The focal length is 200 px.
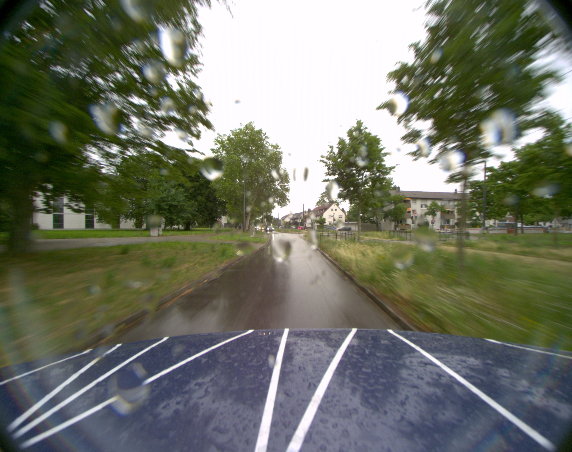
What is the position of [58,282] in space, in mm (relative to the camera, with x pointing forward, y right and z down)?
(4615, -5245, 1246)

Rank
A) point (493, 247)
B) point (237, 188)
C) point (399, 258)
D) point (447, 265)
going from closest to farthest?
point (447, 265), point (399, 258), point (493, 247), point (237, 188)

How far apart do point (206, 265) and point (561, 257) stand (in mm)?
15170

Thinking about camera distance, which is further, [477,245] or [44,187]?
[477,245]

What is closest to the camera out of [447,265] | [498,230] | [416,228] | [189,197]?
[447,265]

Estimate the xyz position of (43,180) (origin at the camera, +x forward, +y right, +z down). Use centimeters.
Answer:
(450, -546, -107)

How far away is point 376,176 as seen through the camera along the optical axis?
1075 cm

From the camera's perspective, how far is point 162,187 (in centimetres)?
2894

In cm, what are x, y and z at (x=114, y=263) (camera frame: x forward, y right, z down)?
(668, -575, 116)

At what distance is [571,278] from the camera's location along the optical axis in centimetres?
602

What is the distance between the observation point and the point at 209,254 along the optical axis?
990 cm

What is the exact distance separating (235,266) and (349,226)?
4735 cm

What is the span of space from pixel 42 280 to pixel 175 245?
778 centimetres

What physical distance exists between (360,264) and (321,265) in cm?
200

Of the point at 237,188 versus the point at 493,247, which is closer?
the point at 493,247

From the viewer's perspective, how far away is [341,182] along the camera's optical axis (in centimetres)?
1019

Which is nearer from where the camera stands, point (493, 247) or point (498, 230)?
point (493, 247)

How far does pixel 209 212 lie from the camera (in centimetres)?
3755

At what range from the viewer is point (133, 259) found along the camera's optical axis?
294 inches

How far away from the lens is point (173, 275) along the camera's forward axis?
5.97 meters

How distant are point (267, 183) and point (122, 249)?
2933 centimetres

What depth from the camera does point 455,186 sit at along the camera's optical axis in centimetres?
521

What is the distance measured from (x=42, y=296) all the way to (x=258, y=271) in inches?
206
